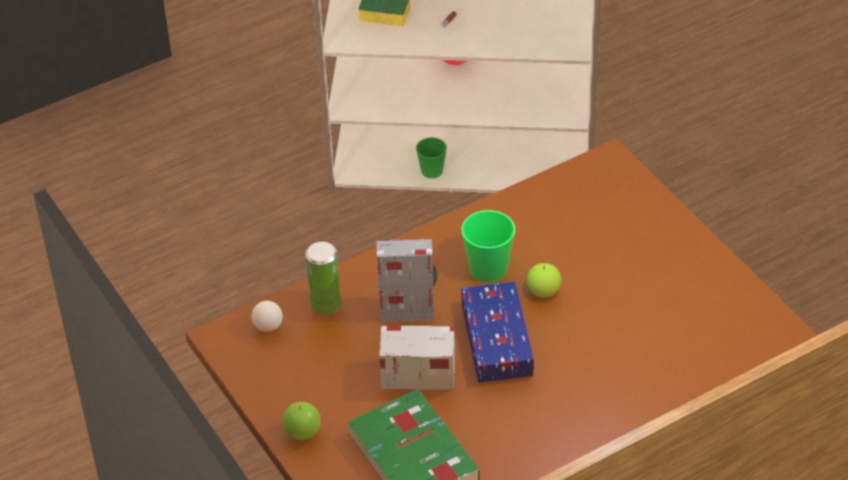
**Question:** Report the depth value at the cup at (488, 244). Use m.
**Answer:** 3.56

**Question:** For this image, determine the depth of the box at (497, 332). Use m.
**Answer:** 3.39

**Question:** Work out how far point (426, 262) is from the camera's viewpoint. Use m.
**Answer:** 3.37

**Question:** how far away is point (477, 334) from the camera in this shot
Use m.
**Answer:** 3.39

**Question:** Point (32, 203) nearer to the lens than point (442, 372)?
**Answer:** no

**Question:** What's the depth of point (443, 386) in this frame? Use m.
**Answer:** 3.36

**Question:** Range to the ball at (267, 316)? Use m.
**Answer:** 3.43

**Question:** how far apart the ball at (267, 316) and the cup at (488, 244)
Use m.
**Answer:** 0.42

